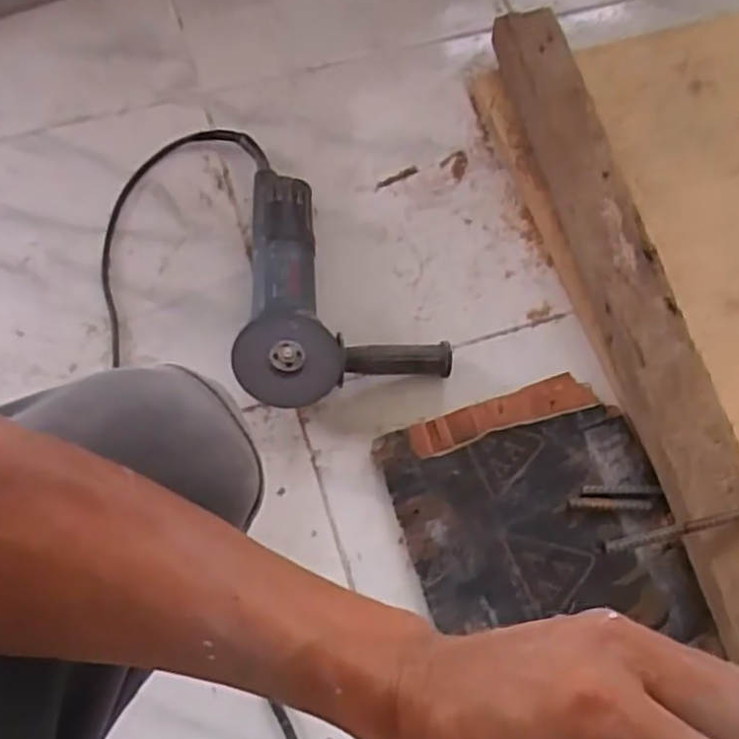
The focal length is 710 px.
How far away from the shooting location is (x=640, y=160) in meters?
0.820

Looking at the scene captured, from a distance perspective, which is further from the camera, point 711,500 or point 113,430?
point 711,500

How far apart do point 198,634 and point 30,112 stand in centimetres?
75.9

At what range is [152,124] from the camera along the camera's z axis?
2.813 feet

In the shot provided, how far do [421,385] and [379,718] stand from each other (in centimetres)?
48.4

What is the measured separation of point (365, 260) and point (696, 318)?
1.186 feet

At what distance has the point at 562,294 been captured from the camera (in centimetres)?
75.9

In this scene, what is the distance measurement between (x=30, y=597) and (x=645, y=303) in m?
0.597

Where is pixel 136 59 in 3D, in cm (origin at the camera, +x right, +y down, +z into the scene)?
(-26.6, -35.7, 87.4)

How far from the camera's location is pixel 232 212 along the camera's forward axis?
0.804 meters

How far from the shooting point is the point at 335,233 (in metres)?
0.799

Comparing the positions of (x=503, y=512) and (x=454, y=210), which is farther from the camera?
(x=454, y=210)

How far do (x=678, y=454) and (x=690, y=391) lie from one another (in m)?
0.064

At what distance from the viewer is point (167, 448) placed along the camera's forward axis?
0.333 metres

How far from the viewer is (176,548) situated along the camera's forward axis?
27.5cm

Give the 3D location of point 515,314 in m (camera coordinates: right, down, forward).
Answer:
(0.158, -0.058, 0.752)

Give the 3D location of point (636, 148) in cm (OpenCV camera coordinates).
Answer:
(31.6, -25.8, 82.4)

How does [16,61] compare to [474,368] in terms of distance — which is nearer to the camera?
[474,368]

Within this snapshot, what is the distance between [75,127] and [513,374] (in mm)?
568

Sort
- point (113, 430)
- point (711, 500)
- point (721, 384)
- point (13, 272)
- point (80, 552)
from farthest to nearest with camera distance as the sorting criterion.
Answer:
point (13, 272) → point (721, 384) → point (711, 500) → point (113, 430) → point (80, 552)

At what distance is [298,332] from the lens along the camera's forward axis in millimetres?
647

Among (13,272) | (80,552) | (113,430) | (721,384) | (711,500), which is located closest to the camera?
(80,552)

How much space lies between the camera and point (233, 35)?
37.57 inches
